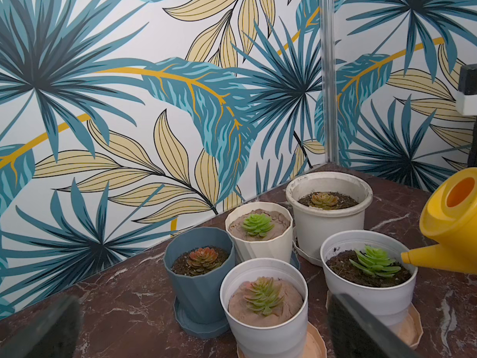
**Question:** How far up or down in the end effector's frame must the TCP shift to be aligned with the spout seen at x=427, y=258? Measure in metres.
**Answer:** 0.184 meters down.

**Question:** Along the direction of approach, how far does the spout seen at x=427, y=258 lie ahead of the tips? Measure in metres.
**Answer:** Around 0.192 meters.

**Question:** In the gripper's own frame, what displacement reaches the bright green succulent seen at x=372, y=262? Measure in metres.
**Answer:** 0.261 meters to the right, 0.228 meters down and 0.226 meters forward.

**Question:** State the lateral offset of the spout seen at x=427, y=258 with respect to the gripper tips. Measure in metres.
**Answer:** 0.303 meters to the right.

